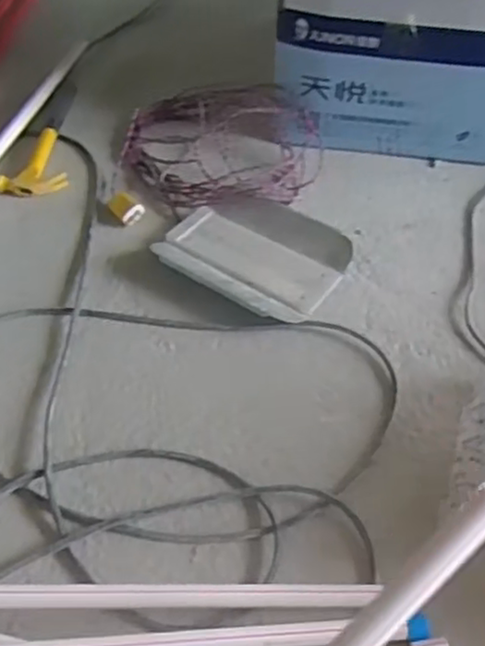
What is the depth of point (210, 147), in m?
1.032
